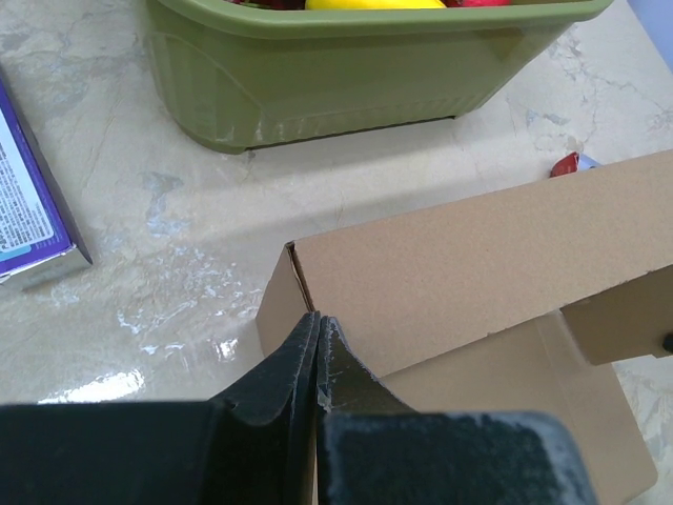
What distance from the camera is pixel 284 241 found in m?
0.35

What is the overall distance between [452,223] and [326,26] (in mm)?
127

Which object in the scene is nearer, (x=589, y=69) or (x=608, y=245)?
(x=608, y=245)

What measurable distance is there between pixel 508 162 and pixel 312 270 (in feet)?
1.22

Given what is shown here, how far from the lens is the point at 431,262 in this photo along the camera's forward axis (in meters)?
0.17

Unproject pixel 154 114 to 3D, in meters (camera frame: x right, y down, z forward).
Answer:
(-0.162, -0.121, 0.348)

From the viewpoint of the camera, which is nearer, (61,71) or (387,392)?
(387,392)

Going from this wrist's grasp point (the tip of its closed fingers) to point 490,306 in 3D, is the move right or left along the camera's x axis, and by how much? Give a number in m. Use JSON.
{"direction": "right", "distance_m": 0.069}

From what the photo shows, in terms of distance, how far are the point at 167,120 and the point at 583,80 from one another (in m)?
0.53

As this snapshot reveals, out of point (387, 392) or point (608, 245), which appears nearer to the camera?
point (387, 392)

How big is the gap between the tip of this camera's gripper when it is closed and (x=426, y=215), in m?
0.07

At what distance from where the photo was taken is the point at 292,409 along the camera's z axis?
0.07 meters

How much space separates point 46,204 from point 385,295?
0.24 metres

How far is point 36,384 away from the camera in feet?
0.87

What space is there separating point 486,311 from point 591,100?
1.680ft

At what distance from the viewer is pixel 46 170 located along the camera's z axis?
0.921 ft

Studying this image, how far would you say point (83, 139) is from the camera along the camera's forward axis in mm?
324

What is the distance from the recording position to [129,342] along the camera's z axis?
0.949 ft

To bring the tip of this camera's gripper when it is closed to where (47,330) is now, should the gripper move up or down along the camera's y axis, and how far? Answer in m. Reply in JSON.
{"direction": "down", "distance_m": 0.027}

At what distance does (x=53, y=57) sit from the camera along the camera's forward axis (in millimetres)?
337

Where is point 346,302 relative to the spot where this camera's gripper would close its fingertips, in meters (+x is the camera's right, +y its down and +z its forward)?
(0.009, -0.007, 0.008)

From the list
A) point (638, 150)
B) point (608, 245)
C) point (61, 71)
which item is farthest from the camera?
point (638, 150)

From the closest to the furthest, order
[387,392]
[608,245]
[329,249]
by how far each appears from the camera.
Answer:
[387,392] → [329,249] → [608,245]

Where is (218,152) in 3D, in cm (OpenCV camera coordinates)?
(-10.8, -9.0, 35.3)

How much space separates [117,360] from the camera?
0.28 meters

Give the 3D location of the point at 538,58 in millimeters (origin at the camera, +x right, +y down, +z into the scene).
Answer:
(257, -259, 532)

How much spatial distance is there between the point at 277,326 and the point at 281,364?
137mm
